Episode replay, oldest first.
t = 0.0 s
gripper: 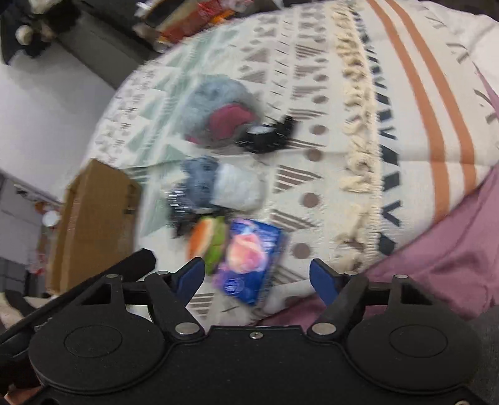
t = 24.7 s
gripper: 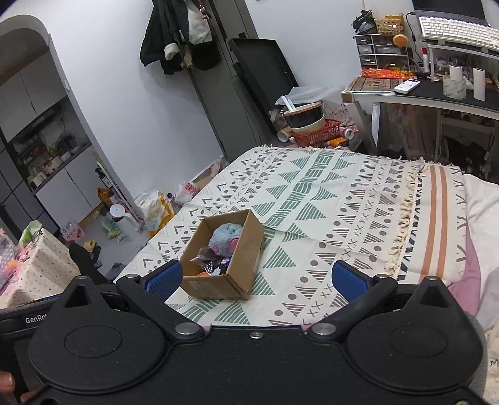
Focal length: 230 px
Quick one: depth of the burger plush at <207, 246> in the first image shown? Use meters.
Somewhere near 0.199 metres.

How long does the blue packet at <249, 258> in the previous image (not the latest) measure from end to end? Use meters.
Approximately 0.070 metres.

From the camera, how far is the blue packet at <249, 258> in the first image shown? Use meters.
About 0.191 metres.

